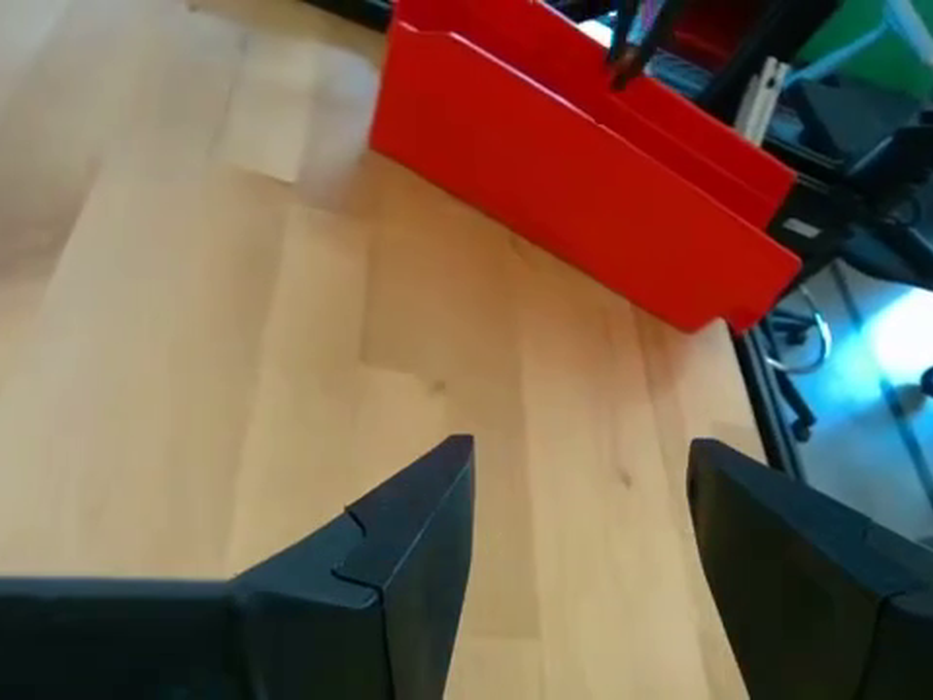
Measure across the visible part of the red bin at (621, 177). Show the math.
Actual size ~ 27.9 cm
Opposite edges: (389, 35), (793, 275)
Size in the image = sqrt((793 - 389)**2 + (275 - 35)**2) = 470 px
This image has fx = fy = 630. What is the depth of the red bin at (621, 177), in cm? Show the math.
Distance = focal length * actual size / size in the image = 630 * 27.9 / 470 = 37.4 cm
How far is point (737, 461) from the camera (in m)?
0.09
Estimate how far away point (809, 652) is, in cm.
6.8
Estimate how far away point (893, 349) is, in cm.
209.4
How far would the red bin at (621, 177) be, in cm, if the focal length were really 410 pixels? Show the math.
Distance = focal length * actual size / size in the image = 410 * 27.9 / 470 = 24.3 cm
